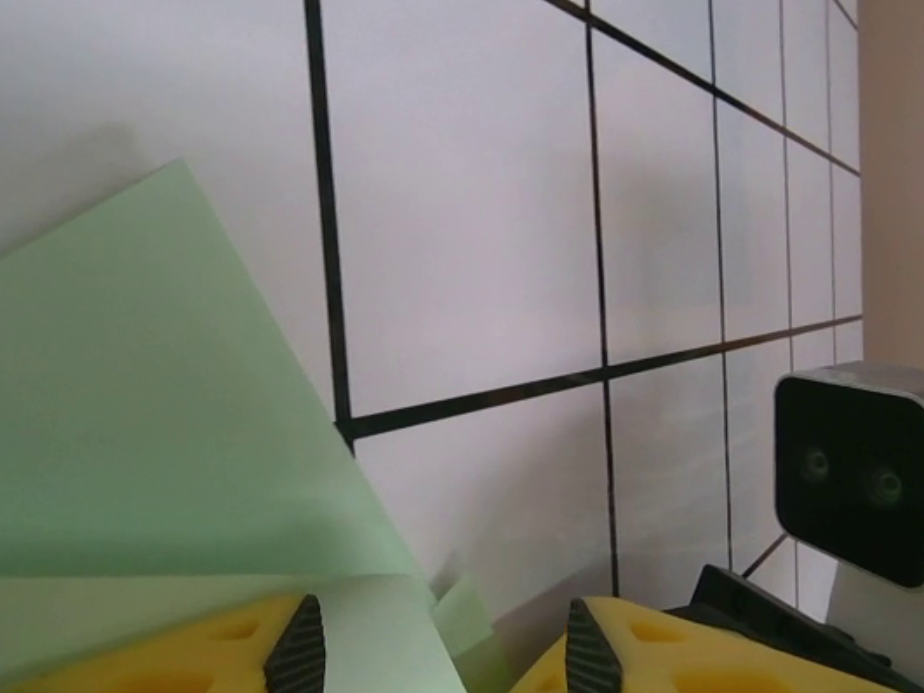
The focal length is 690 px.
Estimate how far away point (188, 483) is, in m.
0.102
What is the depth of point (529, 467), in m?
0.170
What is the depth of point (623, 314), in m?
0.208
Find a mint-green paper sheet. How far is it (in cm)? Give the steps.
Location: (103, 411)
Endpoints: (149, 176), (149, 573)
Span in the image = 573 − 176 = 397 px
Physical span ≈ 5.7 cm
Depth = focal length × physical span ÷ span in the image = 690 × 5.7 ÷ 397 = 9.9 cm
